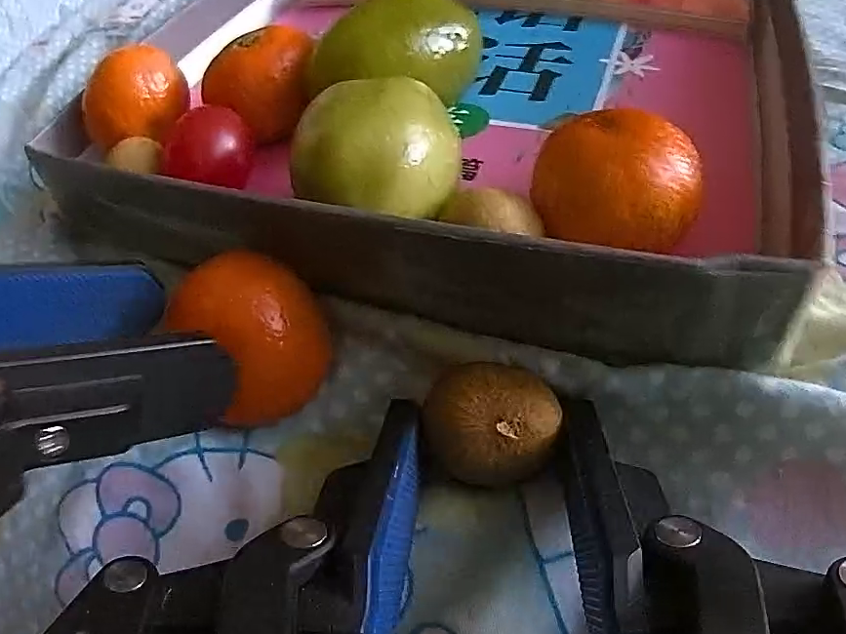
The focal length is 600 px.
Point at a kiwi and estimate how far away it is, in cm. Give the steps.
Location: (489, 420)
Edges: (422, 413), (556, 436)
Span in pixels = √((556 - 422)² + (436 - 413)²) = 136 px
Real span ≈ 2.6 cm
Distance from the camera = focal length · real span / span in pixels = 600 · 2.6 / 136 = 11.5 cm
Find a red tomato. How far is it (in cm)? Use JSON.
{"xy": [207, 147], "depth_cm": 14.9}
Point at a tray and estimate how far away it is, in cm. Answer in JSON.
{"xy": [722, 301], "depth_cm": 10.2}
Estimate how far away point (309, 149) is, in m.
0.125
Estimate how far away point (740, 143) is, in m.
0.167
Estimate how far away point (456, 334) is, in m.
0.133
